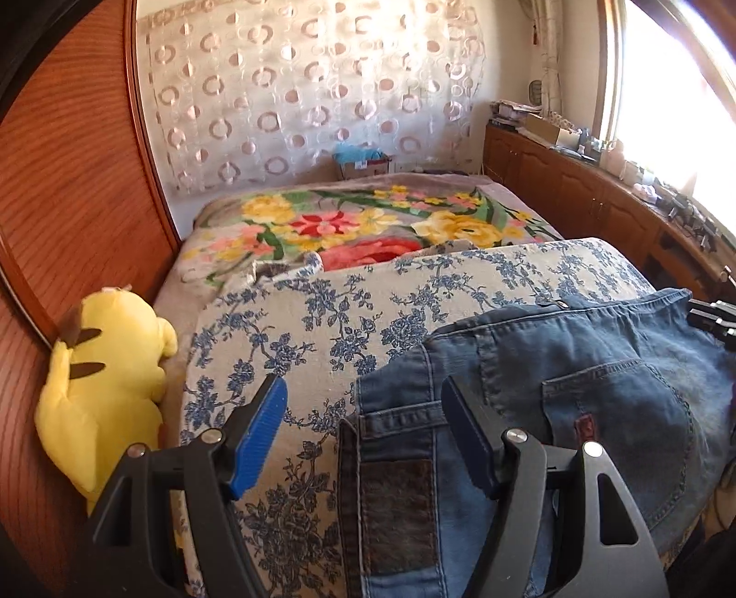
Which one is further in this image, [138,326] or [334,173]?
[334,173]

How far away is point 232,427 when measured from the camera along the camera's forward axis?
7.6 centimetres

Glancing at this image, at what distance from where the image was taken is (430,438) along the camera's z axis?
0.140 meters

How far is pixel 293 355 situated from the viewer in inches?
9.44

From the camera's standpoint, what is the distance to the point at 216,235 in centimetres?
87.0

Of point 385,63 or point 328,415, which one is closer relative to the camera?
point 328,415

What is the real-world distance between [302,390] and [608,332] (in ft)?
0.856

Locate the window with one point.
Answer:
[676,92]

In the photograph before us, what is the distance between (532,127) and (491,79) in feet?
1.758

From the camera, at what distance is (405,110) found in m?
1.567

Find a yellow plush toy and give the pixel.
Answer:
(103,391)

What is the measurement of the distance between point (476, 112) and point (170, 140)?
215.6 centimetres

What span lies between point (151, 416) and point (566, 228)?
195.3 centimetres

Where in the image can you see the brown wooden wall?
(60,193)

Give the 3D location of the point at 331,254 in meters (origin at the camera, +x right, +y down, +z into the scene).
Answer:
(-0.098, -0.151, 0.808)

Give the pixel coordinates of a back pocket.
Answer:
[616, 414]

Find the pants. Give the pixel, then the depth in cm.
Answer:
(575, 382), 14.2 cm

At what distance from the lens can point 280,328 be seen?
26.2 cm

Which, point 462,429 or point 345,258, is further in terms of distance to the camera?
point 345,258

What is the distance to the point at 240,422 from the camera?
7.9cm

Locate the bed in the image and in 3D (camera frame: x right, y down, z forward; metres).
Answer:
(368, 221), at (0.009, -0.299, 0.966)

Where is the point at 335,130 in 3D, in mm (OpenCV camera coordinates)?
(-198, -1148, 1594)

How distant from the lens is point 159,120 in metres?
1.151
